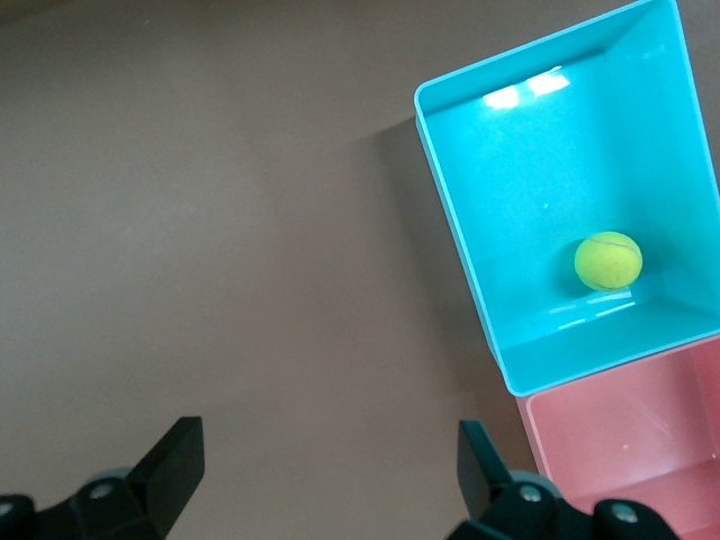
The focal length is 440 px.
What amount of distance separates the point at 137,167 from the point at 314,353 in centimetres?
30.7

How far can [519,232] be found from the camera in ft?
1.686

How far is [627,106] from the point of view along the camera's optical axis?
477 mm

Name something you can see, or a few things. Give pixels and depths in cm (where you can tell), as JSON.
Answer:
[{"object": "blue bin", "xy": [450, 191]}, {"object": "tennis ball", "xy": [608, 259], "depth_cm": 46.5}, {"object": "pink tub", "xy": [540, 422]}]

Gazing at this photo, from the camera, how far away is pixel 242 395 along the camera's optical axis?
55.3cm

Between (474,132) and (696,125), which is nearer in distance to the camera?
(696,125)

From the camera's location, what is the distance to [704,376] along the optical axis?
52.3 cm

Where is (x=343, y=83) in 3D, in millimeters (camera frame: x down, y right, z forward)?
(-212, -21, 490)

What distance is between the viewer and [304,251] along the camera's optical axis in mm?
522

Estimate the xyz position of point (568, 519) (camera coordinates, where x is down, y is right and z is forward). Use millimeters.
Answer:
(59, 49, 102)

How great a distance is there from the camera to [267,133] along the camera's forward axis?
19.69 inches

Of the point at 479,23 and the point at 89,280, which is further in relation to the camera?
the point at 89,280

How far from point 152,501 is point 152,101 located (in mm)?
498

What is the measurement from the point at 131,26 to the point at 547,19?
0.464 metres

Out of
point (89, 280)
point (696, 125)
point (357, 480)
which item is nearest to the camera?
point (696, 125)

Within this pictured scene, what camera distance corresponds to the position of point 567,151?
0.498 metres

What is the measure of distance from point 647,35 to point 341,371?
1.585 feet

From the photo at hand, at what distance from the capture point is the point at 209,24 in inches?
19.01
